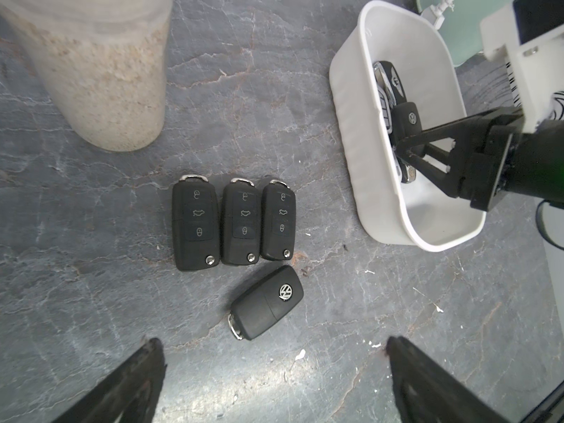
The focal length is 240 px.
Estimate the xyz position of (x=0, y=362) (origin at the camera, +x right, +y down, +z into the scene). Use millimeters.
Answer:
(-159, 80, 128)

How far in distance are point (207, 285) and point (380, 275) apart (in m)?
0.200

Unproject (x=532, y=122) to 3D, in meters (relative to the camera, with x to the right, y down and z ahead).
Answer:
(0.186, -0.062, 0.182)

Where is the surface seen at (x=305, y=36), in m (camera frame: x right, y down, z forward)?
(0.027, -0.193, 0.282)

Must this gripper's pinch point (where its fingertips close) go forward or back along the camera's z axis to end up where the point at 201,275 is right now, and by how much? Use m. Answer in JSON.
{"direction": "forward", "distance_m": 0.092}

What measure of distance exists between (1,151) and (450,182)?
0.337 m

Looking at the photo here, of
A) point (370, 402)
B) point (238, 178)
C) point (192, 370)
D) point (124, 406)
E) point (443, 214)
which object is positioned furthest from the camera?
point (443, 214)

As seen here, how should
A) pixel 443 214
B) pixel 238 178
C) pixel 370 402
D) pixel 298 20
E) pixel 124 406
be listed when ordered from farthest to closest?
pixel 443 214 → pixel 298 20 → pixel 370 402 → pixel 238 178 → pixel 124 406

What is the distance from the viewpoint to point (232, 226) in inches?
7.37

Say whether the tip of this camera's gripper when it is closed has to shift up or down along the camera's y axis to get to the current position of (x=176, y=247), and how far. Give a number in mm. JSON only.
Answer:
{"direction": "up", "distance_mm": 27}

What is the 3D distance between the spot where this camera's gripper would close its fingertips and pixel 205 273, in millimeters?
111

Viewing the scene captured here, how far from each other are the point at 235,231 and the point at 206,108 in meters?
0.107

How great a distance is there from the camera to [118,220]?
0.166m

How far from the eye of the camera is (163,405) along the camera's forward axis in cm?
16.1

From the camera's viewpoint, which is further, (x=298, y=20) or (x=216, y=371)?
(x=298, y=20)

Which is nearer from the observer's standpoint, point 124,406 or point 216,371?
point 124,406

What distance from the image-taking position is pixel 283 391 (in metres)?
0.204

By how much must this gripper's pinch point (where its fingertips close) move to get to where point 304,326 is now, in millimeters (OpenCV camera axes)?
(23, 50, 128)

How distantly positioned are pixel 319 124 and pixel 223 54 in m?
0.118

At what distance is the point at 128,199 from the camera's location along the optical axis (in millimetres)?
170

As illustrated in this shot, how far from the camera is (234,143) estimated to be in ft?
0.714

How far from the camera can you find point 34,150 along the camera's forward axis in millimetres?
149

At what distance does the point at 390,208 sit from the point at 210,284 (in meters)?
0.173

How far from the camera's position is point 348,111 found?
0.257 metres

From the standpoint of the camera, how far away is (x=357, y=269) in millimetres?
264

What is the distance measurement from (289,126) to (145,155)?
140 mm

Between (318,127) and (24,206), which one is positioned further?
(318,127)
